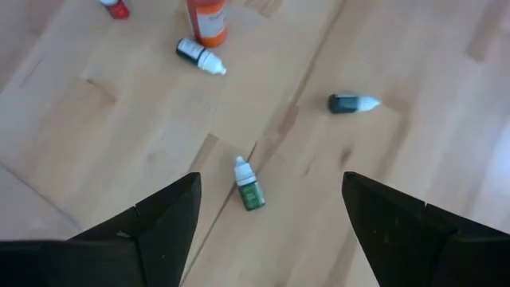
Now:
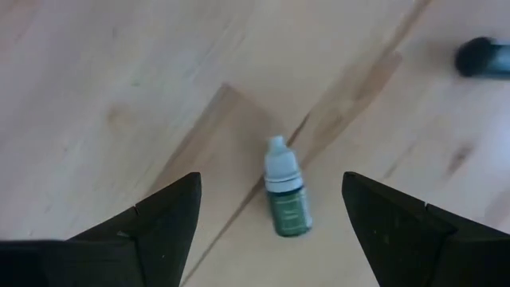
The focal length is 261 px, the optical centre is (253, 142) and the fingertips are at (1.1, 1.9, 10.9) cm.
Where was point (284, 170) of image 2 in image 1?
[244, 172]
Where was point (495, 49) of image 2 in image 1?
[337, 99]
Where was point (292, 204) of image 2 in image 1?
[251, 190]
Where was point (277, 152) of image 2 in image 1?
[239, 164]
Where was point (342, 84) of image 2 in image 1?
[271, 125]
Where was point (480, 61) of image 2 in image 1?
[334, 105]
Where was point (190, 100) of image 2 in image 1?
[191, 144]
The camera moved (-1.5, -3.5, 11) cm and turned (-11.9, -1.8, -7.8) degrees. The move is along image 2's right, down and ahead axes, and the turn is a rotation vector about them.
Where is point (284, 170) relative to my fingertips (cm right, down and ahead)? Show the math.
In image 1: (244, 172)
Lens distortion: small
With the camera's turn undone = (244, 172) rotated by (11.9, 1.8, 7.8) degrees = (252, 117)
Shift in y = 117 - 170 = -53 px
Pixels from centre = 117 - 142 = -25 px
Depth = (focal length * move down - pixels from centre * move ahead) / shift = (261 * (-3.5) - (-25) * 11) / (-53) = (-913.5 - (-275)) / (-53) = -638.5 / (-53) = 12.0 cm
Right of the camera = (x - centre x) * depth / focal length = (284 - 253) * 12.0 / 261 = 1.4 cm
Down from the camera = (y - centre y) * depth / focal length = (170 - 142) * 12.0 / 261 = 1.3 cm
From the fingertips = (right, down, depth) - fingertips = (1.4, 1.3, 12.0) - (1.1, 1.9, 10.9) = (0.3, -0.6, 1.1) cm
Between the fingers? maybe
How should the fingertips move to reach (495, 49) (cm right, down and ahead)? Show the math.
In image 1: (337, 99)
Lens distortion: small
With the camera's turn undone = (337, 99) rotated by (11.9, 1.8, 7.8) degrees = (360, 53)
Shift in x = 360 - 495 = -135 px
Pixels from centre = 360 - 253 = 107 px
Depth = (focal length * move right - pixels from centre * move ahead) / shift = (261 * (-1.5) - 107 * 11) / (-135) = (-391.5 - 1177) / (-135) = -1568.5 / (-135) = 11.6 cm
Right of the camera ~ 10.9 cm
Down from the camera ~ -4.2 cm
From the fingertips = (right, down, depth) - fingertips = (10.9, -4.2, 11.6) - (1.1, 1.9, 10.9) = (9.8, -6.1, 0.7) cm
Between the fingers? no
